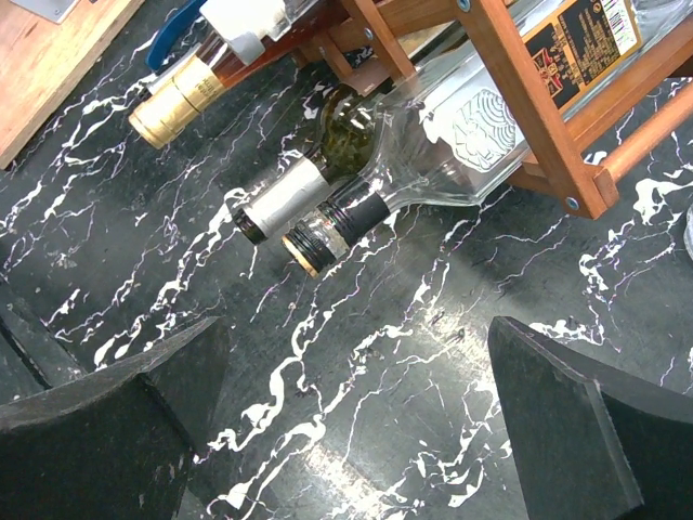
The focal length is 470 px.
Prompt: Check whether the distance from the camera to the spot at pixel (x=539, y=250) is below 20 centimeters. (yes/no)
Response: No

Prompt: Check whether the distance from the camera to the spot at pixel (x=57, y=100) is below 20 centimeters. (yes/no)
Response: No

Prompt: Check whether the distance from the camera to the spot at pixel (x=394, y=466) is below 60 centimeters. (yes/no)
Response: Yes

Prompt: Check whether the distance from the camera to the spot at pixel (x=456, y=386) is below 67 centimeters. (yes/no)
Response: Yes

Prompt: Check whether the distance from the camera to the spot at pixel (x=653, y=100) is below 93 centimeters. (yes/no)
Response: Yes

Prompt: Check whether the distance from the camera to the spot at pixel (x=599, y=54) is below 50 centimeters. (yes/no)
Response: Yes

